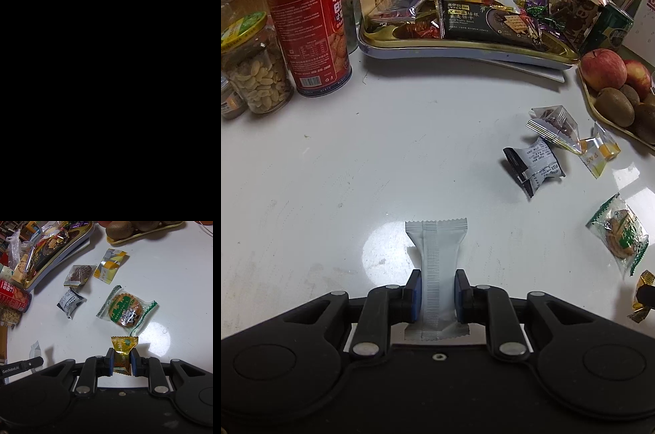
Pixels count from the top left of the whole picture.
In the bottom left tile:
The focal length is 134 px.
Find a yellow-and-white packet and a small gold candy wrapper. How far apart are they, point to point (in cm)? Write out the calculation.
Yellow-and-white packet: at (110, 264), depth ~ 24.8 cm
Small gold candy wrapper: at (123, 353), depth ~ 14.2 cm
Gap in the image plane ~ 14.8 cm
Depth gap = 24.8 - 14.2 = 10.6 cm
Distance = sqrt(gap in the image plane**2 + depth gap**2) = sqrt(14.8**2 + 10.6**2) = 18.2 cm
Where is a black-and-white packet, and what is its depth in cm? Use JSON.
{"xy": [70, 302], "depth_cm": 25.4}
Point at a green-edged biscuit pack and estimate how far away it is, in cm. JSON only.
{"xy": [127, 308], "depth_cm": 19.8}
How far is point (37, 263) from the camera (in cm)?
30.0
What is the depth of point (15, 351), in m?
0.37
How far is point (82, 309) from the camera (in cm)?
26.7
